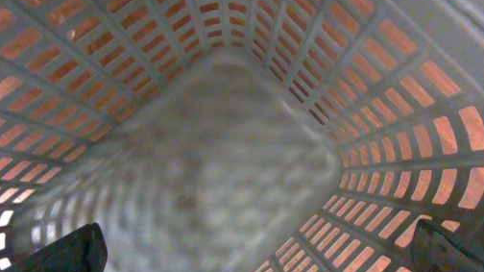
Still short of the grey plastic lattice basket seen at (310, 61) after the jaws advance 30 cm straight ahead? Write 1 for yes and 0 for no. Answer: 0
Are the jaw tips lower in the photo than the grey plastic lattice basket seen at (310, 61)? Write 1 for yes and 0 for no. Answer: 1.
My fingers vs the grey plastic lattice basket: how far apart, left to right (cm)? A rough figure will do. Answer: Right by 5 cm.
